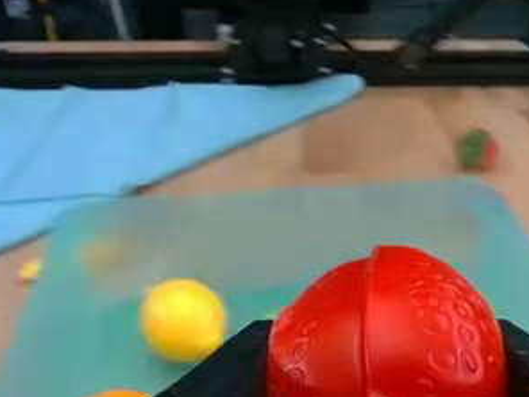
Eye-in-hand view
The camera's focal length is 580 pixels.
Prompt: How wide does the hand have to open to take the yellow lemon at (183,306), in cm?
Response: ~4.4 centimeters

